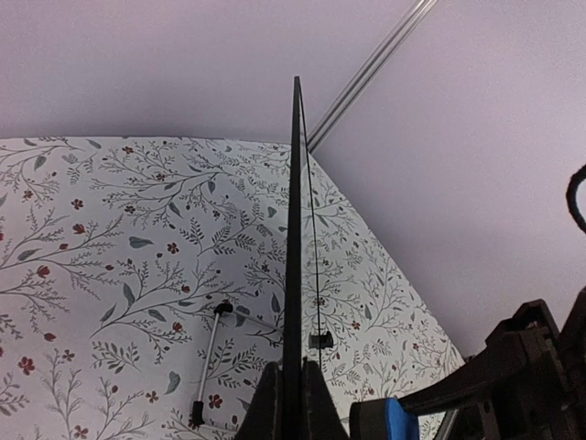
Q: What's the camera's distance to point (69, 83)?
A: I'd say 34.1 cm.
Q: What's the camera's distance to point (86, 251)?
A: I'd say 31.0 cm.
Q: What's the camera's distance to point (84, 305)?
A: I'd say 27.1 cm.
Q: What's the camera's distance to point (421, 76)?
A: I'd say 65.5 cm.
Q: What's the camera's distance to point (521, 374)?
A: I'd say 10.8 cm.
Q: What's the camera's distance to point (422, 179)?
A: I'd say 69.1 cm.
